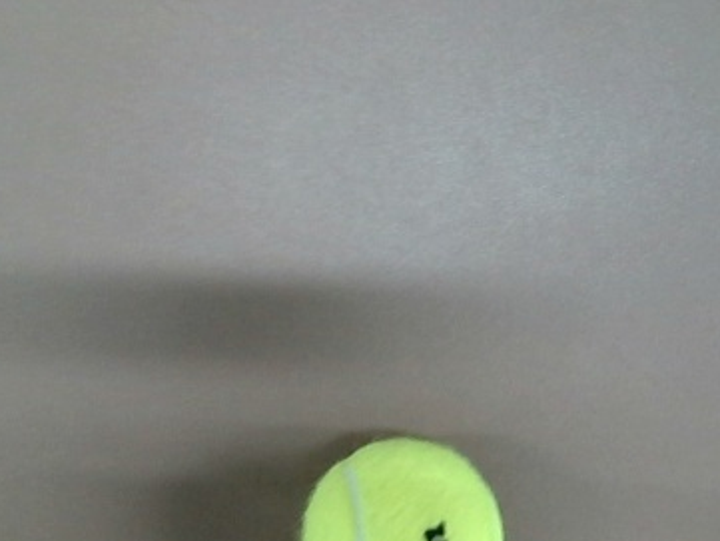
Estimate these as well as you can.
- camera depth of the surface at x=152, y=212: 28.5 centimeters.
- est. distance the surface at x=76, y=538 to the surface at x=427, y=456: 14.2 centimeters.
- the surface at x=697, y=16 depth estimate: 28.3 centimeters.
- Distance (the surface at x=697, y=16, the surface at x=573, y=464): 17.2 centimeters.
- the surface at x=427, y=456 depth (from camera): 25.6 centimeters.
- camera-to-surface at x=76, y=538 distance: 29.1 centimeters.
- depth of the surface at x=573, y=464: 29.2 centimeters.
